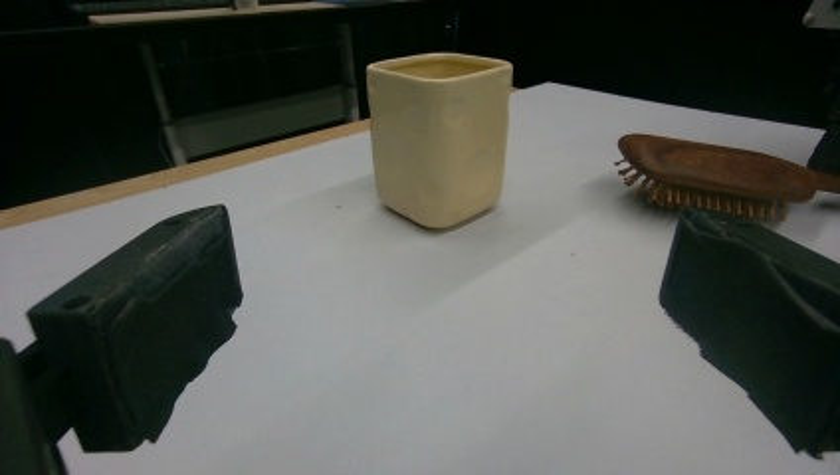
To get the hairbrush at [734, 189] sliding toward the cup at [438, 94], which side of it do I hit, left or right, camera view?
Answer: Right.
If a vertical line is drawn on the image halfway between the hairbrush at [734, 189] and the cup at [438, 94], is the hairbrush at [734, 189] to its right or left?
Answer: Right.
